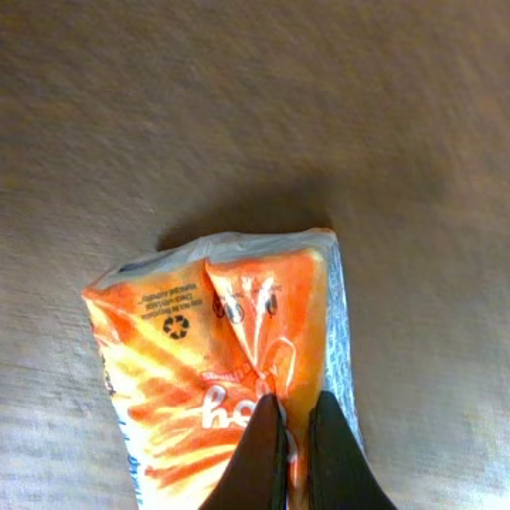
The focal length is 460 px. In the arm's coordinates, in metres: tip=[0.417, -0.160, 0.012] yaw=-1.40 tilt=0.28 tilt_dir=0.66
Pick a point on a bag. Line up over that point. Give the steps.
Bag: at (221, 320)
Where the gripper would land: (310, 376)
Error right in the image ≈ -0.016 m
Error up in the image ≈ 0.021 m
Image right, in the arm's axes = (cos(yaw), sin(yaw)) = (cos(-1.40), sin(-1.40)) = (0.170, -0.985)
Image up, in the arm's axes = (-sin(yaw), cos(yaw)) = (0.985, 0.170)
Move = error right × image right + error up × image up = -0.016 × (0.170, -0.985) + 0.021 × (0.985, 0.170) = (0.018, 0.019) m
Goal = tip + move = (0.417, -0.160) + (0.018, 0.019) = (0.435, -0.141) m
Length of the move = √(0.018² + 0.019²) = 0.026 m
Already lined up (within 0.02 m)? 0.026 ≥ 0.02, so no
